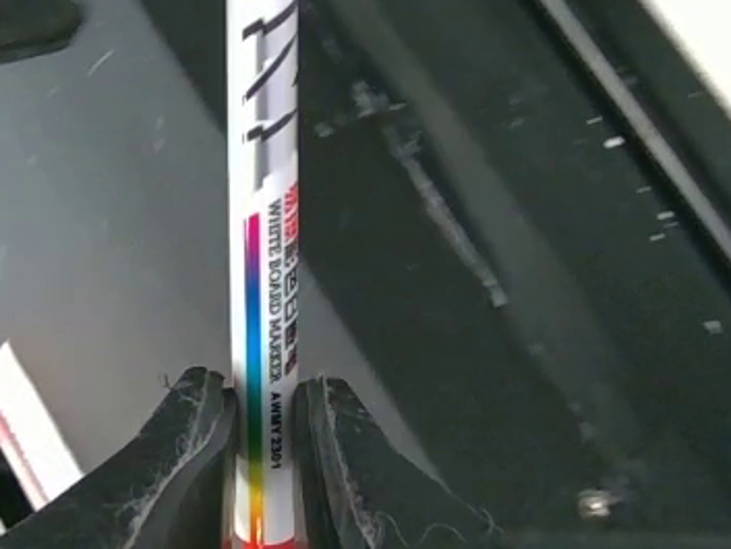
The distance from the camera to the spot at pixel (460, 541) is 7.5 cm.
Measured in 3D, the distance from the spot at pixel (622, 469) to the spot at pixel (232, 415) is 18.6 cm.
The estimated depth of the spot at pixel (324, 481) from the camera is 9.1 cm.
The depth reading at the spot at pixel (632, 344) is 27.4 cm.
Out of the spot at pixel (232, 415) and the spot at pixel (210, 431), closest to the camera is the spot at pixel (210, 431).
